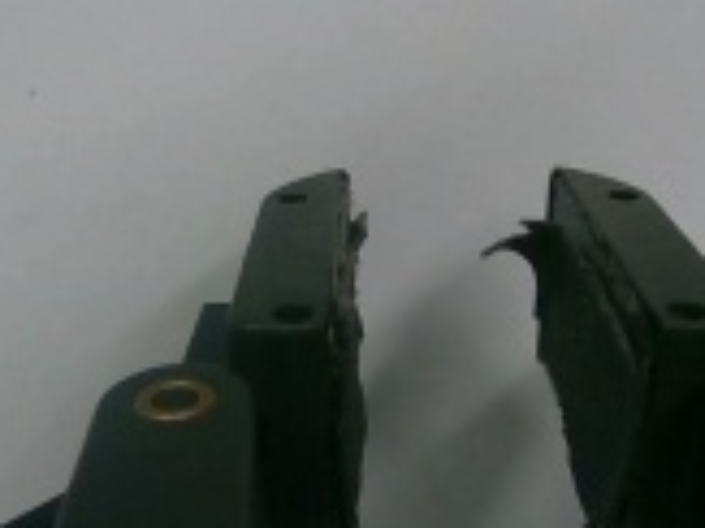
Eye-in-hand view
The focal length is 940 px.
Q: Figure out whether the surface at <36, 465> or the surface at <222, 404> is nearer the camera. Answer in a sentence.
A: The closer one is the surface at <222, 404>.
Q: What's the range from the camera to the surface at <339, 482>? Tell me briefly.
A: Roughly 3.3 inches from the viewpoint.
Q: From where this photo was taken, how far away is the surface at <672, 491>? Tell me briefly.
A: Around 3.2 inches.
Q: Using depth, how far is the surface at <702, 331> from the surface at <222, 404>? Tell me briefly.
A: Best guess: 1.5 inches.
